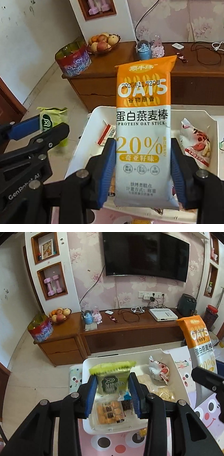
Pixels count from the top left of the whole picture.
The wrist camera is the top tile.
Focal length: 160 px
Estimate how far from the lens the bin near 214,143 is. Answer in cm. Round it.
29 cm
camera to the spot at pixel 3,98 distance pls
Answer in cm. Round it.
176 cm
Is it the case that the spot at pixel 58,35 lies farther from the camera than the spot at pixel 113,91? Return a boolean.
True
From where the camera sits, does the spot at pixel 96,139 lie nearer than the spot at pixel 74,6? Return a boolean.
True
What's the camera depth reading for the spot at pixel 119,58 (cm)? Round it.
108 cm
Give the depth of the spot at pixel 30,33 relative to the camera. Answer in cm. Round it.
186 cm
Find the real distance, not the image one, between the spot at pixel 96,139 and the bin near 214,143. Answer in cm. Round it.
30 cm
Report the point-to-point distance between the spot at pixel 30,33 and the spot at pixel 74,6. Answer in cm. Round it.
114 cm
